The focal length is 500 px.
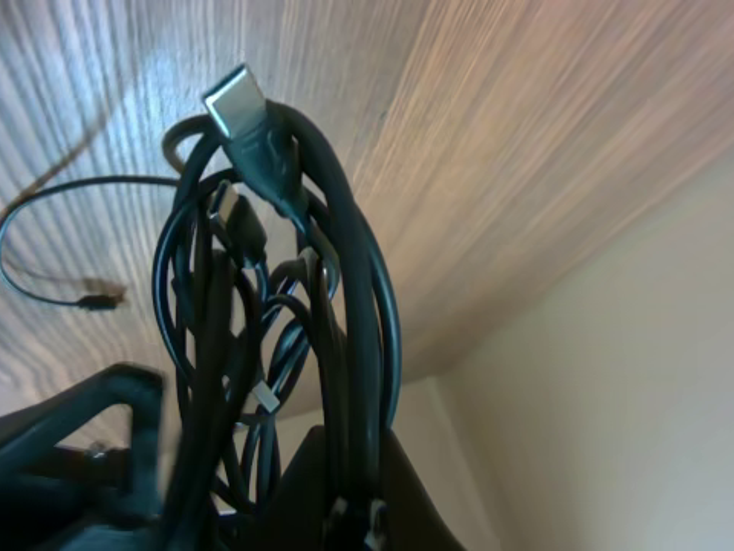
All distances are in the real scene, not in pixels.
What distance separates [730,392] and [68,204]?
0.623m

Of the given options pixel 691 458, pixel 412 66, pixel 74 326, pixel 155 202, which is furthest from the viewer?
pixel 691 458

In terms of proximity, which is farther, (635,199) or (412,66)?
(635,199)

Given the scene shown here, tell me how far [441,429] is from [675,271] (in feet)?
2.082

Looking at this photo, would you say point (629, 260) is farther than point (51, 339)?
Yes

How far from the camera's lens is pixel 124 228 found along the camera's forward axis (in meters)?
0.278

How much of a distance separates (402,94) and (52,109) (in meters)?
0.161

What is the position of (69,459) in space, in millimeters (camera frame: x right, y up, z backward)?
(-102, -63, -166)

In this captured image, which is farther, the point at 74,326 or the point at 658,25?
the point at 74,326

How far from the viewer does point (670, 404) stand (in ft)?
1.942

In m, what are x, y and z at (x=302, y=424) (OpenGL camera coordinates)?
(-0.133, -0.303, -1.003)

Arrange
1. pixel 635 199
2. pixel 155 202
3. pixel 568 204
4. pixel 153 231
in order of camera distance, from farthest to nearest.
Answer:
pixel 635 199, pixel 568 204, pixel 153 231, pixel 155 202

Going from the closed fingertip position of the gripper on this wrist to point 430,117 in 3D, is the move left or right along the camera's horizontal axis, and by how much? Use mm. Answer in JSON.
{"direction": "right", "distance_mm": 39}

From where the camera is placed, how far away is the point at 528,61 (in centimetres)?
26.9

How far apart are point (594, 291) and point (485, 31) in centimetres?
51.0

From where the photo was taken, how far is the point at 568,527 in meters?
0.800

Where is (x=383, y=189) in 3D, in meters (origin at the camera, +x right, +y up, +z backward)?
(0.010, 0.058, -0.335)

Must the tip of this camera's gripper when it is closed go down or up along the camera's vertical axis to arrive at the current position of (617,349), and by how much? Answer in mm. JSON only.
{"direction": "down", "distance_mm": 62}

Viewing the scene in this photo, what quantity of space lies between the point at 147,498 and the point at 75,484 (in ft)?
0.079

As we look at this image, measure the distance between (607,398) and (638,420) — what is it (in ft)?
0.154

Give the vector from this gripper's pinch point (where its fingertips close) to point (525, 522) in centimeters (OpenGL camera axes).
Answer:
(28.9, -41.3, -80.3)

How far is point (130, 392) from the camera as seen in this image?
0.141m

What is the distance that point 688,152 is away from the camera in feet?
1.479

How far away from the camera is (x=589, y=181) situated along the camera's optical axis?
436 millimetres

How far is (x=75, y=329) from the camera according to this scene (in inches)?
14.37

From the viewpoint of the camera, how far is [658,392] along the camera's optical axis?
1.981ft

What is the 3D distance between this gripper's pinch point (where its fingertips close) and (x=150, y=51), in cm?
17.2
